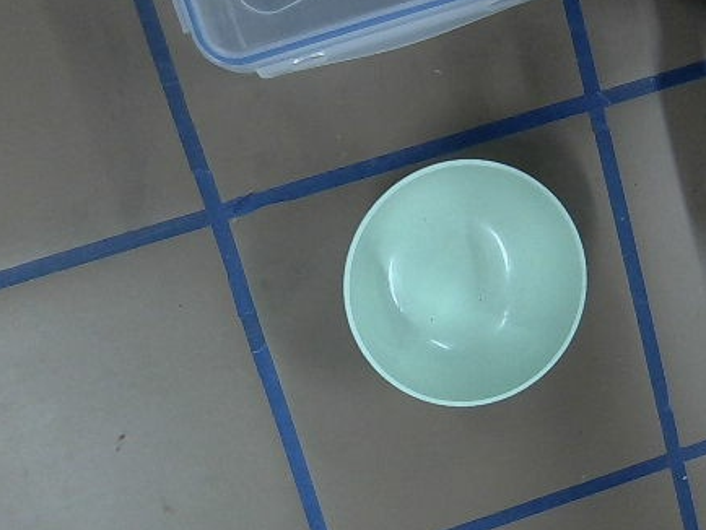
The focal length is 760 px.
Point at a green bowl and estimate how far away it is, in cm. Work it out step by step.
Position in the image: (466, 269)
Edges: (465, 160), (465, 405)
Span in pixels = 405 - 160 = 245 px
Real span ≈ 13.5 cm
Depth = focal length × real span / span in pixels = 760 × 13.5 / 245 = 41.9 cm
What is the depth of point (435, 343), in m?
0.460
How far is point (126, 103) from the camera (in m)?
0.427
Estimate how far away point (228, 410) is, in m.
0.459
